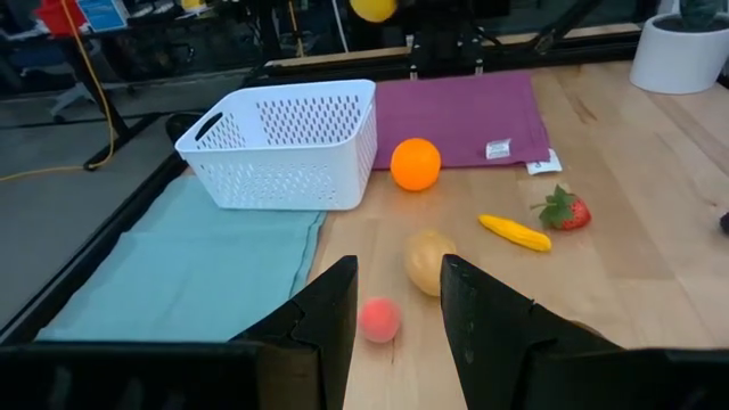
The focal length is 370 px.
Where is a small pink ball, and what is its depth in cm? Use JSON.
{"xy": [379, 321], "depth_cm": 25.4}
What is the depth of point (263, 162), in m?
0.35
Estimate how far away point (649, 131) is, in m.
0.41
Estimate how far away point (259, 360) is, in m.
0.04
